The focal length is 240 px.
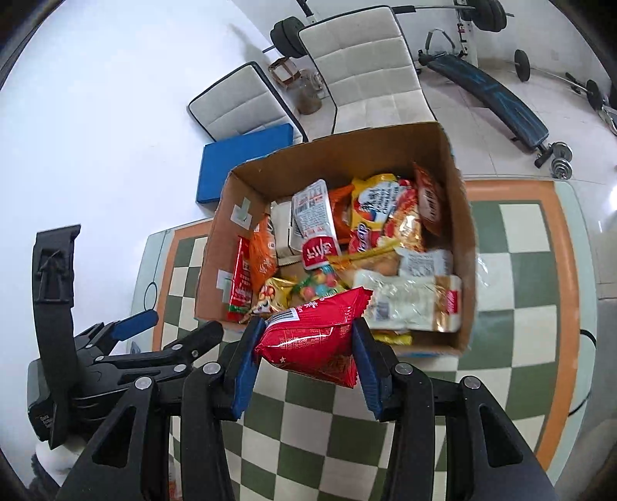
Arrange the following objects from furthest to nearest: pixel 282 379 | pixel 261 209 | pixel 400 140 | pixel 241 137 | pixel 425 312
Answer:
1. pixel 241 137
2. pixel 261 209
3. pixel 282 379
4. pixel 400 140
5. pixel 425 312

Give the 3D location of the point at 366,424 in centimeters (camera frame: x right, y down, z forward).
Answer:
(7.6, 21.1, 24.6)

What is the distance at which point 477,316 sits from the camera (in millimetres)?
227

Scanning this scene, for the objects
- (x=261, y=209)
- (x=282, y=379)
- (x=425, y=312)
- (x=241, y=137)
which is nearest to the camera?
(x=425, y=312)

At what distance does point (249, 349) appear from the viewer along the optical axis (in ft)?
0.287

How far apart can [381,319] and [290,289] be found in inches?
6.01

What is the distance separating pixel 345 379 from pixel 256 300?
26.3 centimetres

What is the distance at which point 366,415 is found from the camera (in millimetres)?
250

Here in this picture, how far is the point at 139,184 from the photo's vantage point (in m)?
0.636

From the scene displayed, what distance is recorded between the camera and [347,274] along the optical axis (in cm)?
26.4

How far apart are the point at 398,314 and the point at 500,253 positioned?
0.173 m

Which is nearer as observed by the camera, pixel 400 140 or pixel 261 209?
pixel 400 140

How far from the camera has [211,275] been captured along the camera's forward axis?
0.325 metres

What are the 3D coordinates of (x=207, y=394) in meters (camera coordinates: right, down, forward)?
(-0.031, 0.041, 0.060)

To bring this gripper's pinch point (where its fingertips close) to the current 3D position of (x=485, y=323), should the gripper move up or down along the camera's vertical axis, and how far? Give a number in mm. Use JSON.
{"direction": "down", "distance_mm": 39}

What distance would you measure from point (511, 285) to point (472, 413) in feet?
0.866

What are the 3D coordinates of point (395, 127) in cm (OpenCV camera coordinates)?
(10.7, -16.2, 24.0)

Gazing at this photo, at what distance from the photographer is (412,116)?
67.4 cm

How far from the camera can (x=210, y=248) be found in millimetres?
327

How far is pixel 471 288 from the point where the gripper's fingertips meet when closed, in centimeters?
14.5

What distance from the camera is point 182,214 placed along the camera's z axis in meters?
0.812

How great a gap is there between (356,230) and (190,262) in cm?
40.5

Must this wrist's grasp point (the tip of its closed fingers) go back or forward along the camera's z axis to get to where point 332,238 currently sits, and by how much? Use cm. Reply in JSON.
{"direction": "forward", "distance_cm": 17.4}

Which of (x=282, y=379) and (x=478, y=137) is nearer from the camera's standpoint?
(x=282, y=379)

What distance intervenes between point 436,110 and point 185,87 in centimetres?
135.1

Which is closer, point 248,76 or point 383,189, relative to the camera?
point 383,189

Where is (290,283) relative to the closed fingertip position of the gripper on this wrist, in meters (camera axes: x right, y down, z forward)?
(-0.024, -0.004, 0.201)
